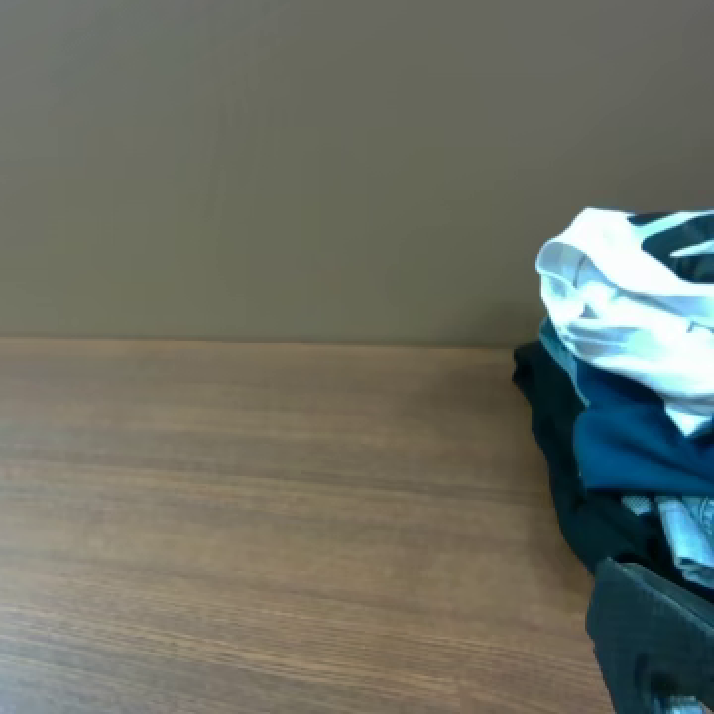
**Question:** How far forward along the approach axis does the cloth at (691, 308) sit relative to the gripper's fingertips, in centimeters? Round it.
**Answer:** 25 centimeters

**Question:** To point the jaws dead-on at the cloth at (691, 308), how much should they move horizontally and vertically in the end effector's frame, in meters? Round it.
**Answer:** right: 0.21 meters / down: 0.05 meters

